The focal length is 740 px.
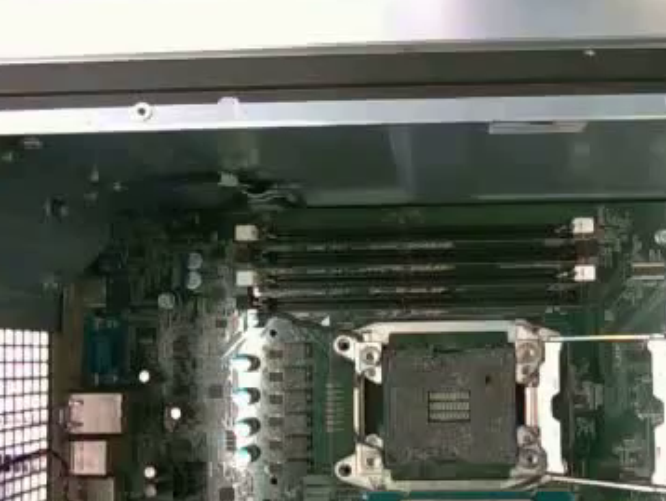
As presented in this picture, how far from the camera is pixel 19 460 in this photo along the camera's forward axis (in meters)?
0.29

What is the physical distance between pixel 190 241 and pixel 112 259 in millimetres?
37

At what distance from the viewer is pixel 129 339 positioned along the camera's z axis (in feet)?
1.14

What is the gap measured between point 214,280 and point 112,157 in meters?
0.09

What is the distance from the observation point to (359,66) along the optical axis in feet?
0.64

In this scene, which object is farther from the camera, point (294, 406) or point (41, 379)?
point (294, 406)

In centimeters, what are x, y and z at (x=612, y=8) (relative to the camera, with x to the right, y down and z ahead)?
(7.3, -6.4, 18.9)

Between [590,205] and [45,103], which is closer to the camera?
[45,103]

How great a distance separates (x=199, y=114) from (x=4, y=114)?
52 millimetres

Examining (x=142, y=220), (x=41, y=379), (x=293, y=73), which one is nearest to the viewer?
(x=293, y=73)

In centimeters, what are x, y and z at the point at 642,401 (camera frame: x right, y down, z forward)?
(13.7, 6.7, 31.2)

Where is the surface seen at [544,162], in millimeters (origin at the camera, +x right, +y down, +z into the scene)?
(79, -33, 270)

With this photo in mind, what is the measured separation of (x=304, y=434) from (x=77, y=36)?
0.19m

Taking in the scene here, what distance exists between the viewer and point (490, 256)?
32.7 centimetres

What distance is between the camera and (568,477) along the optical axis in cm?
30.6

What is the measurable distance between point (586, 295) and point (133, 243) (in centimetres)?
20.9

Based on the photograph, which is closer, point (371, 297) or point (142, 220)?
point (371, 297)

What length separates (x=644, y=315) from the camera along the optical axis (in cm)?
31.6

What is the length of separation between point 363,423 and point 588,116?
0.610 feet

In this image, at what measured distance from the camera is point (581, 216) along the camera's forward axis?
325 millimetres

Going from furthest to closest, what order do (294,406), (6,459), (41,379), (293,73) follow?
1. (294,406)
2. (41,379)
3. (6,459)
4. (293,73)

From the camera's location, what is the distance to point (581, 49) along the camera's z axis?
18.6 cm

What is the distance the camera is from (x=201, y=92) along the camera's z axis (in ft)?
0.65
